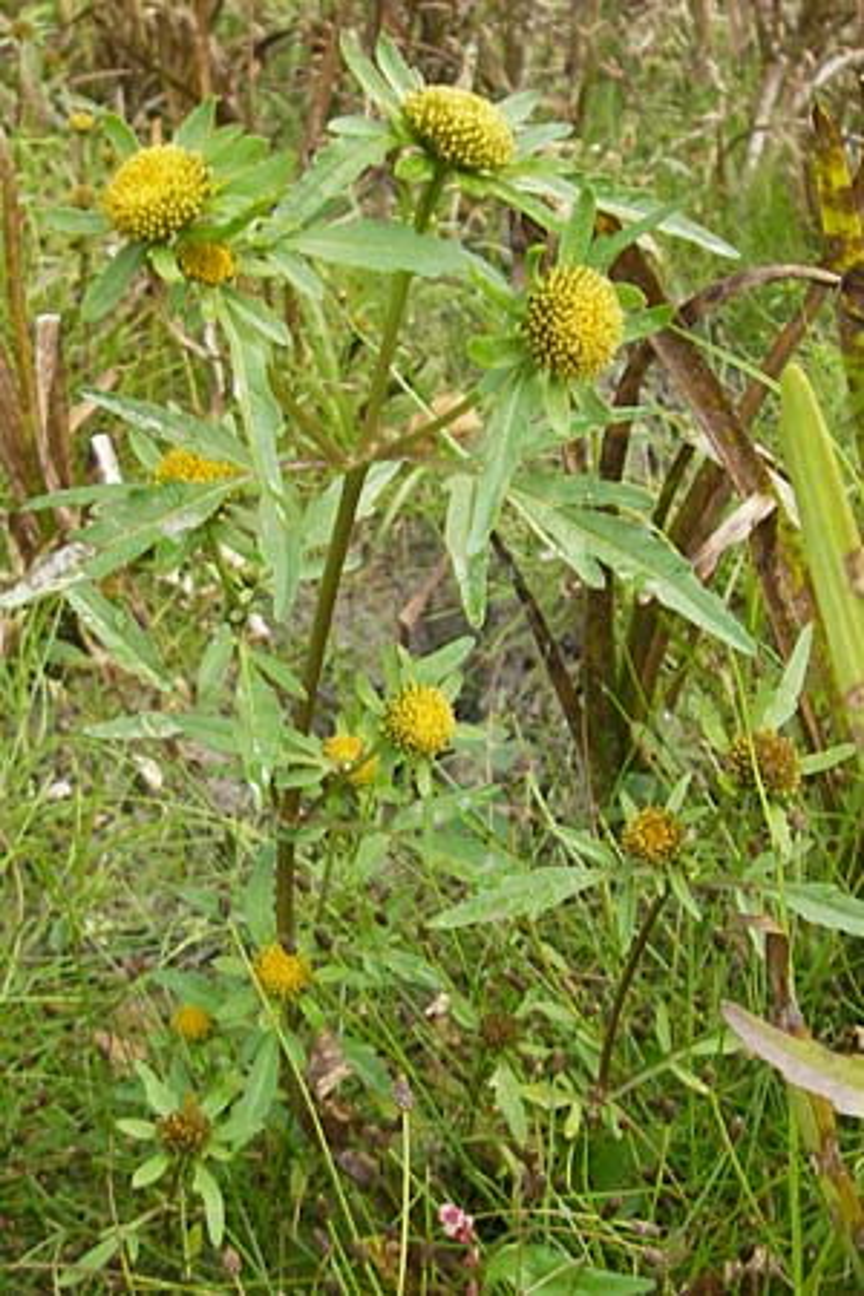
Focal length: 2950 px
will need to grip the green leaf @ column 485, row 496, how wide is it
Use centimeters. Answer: 0.9 cm
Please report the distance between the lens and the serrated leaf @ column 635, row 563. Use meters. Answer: 0.516 m
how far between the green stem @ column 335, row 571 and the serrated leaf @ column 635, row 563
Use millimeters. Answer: 59 mm
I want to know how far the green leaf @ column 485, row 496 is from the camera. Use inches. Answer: 19.5 in
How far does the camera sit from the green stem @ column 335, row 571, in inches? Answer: 21.3 in
